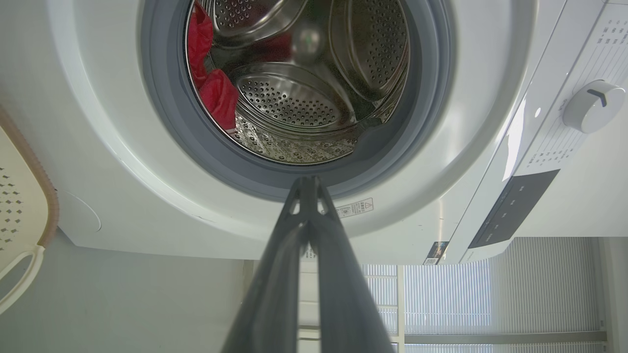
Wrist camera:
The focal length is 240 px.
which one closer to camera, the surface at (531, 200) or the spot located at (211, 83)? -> The surface at (531, 200)
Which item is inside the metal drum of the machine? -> A red cloth
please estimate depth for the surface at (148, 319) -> 71.6 centimeters
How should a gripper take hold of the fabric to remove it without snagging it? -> Pinch a loose fold firmly and pull it slowly out through the round opening, clear of the rim.
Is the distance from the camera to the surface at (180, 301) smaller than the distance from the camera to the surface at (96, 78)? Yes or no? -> No
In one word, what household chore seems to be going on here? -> Laundry
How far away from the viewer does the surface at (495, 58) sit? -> 24.3 centimeters
